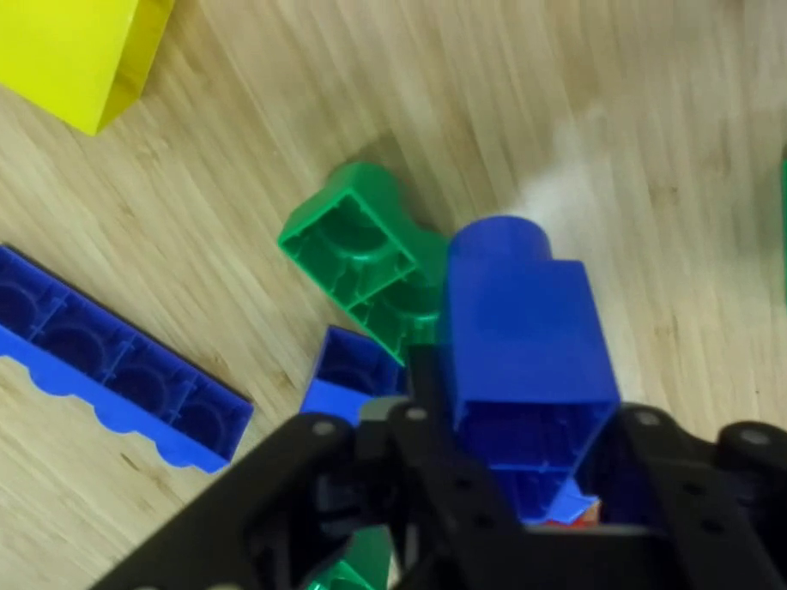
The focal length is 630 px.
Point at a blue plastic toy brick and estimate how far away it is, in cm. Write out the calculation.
Position in the image: (23, 318)
Opposite edges: (77, 396), (124, 322)
Apparent size = √((124 - 77)² + (396 - 322)²) = 88 px
Real size ≈ 3.6 cm
Depth = focal length × real size / apparent size = 630 × 3.6 / 88 = 25.8 cm
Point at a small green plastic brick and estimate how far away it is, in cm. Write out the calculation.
Position in the image: (366, 254)
Opposite edges: (338, 304), (415, 225)
Apparent size = √((415 - 338)² + (304 - 225)²) = 110 px
Real size ≈ 3.6 cm
Depth = focal length × real size / apparent size = 630 × 3.6 / 110 = 20.6 cm
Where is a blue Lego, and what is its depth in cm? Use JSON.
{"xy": [359, 374], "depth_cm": 25.4}
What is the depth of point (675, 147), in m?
0.194
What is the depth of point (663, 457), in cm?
10.8
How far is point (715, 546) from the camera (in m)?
0.084
